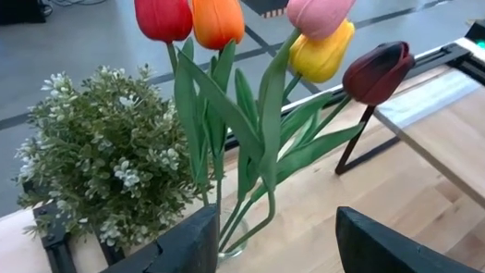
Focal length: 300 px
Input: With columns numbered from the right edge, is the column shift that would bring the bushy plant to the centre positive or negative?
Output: negative
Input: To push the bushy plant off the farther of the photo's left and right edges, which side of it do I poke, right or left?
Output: left
